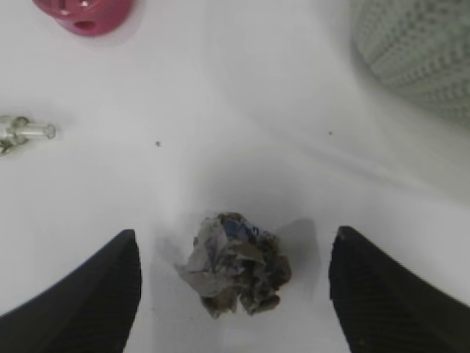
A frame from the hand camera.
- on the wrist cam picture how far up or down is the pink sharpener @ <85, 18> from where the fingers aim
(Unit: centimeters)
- up 6.6cm
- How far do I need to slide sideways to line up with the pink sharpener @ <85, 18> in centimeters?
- left 5.2cm
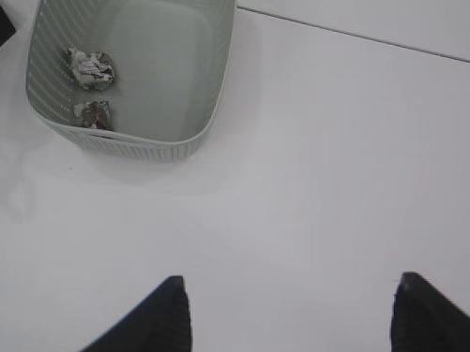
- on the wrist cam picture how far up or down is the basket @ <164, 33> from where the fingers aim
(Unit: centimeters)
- up 2.2cm
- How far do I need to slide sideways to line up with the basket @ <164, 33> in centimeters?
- left 12.6cm
